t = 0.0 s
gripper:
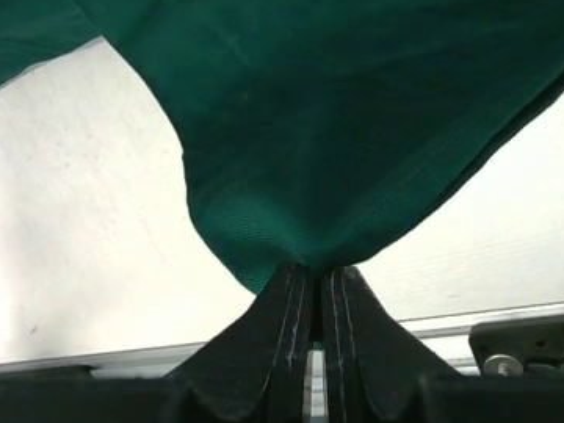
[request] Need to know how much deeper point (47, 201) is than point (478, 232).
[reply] 157 mm.
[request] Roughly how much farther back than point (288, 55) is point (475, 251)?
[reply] 115 mm.
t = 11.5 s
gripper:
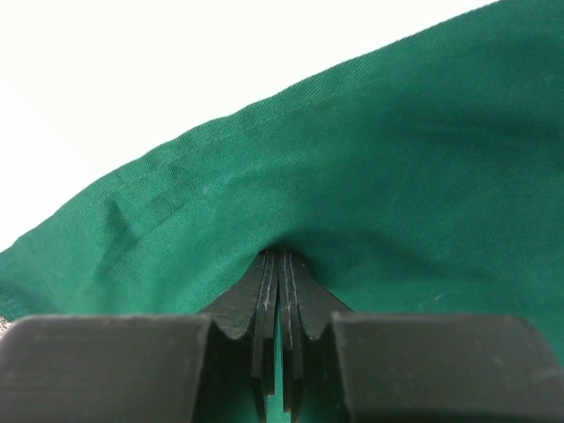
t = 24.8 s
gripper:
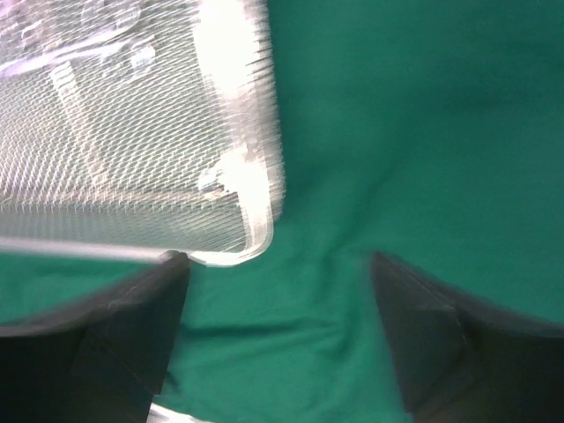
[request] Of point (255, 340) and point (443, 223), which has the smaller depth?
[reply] Point (443, 223).
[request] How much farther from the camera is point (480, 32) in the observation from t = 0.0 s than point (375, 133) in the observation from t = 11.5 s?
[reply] 149 mm.
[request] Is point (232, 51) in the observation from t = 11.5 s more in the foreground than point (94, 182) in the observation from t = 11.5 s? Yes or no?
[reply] Yes.
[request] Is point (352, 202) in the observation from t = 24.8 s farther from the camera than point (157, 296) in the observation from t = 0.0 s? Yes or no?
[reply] No.
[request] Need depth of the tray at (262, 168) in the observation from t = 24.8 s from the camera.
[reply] 225 mm.
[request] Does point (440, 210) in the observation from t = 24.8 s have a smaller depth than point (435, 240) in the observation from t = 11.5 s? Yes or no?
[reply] No.
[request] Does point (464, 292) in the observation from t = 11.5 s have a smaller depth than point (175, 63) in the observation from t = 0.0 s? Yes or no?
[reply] Yes.
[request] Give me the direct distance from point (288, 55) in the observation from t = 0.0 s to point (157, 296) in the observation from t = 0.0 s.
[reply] 330 mm.
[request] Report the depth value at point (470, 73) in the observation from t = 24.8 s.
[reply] 201 mm.
